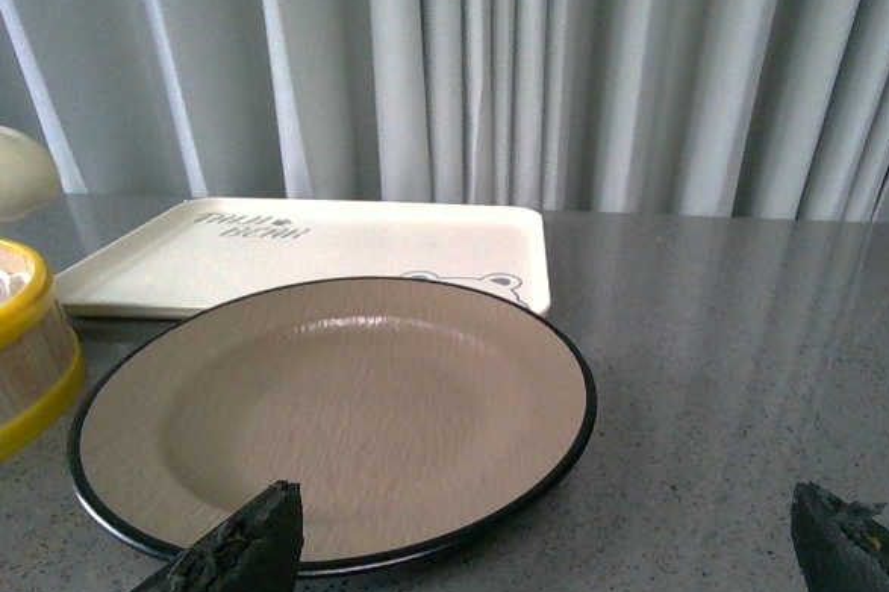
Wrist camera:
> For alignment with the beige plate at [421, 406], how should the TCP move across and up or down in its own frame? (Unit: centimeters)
4.1cm left, 10.3cm down.
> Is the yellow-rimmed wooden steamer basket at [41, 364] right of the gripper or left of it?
Left.
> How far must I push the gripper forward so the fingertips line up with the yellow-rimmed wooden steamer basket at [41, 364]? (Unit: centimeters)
~20.0cm.
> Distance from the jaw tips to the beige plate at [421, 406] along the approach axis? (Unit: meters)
~0.180m.
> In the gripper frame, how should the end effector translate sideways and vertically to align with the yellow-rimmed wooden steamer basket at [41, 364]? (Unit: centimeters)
24.6cm left, 9.0cm down.
